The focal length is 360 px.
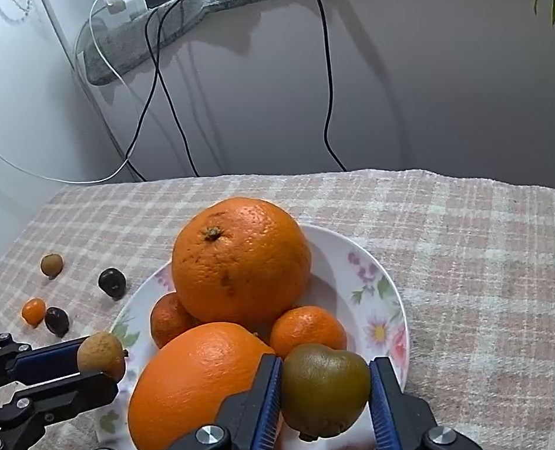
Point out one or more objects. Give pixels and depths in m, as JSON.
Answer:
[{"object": "greenish-brown fruit", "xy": [326, 388], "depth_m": 0.099}, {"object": "checked cloth", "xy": [523, 287], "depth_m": 0.173}, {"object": "floral plate", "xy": [377, 287], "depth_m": 0.173}]

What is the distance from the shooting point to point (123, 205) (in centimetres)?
40.0

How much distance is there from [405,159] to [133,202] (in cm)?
33.5

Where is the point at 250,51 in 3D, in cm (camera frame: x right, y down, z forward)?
(-3.9, -22.2, 42.4)

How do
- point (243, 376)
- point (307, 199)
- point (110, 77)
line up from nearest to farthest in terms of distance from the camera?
point (243, 376)
point (307, 199)
point (110, 77)

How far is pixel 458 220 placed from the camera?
227mm

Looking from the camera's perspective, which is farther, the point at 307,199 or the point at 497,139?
the point at 497,139

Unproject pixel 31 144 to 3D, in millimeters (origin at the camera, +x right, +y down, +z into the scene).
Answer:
(-430, -154, 514)

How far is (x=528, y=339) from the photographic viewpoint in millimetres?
149

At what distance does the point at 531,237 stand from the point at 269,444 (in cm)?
21.2

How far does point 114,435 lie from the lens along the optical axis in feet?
0.507

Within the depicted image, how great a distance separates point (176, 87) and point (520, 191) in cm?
47.7

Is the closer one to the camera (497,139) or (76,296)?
(76,296)

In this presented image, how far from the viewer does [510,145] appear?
35.0cm

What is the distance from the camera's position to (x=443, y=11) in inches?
11.41

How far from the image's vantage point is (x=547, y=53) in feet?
0.848

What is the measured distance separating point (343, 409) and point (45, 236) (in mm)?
495

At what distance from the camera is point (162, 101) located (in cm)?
54.5
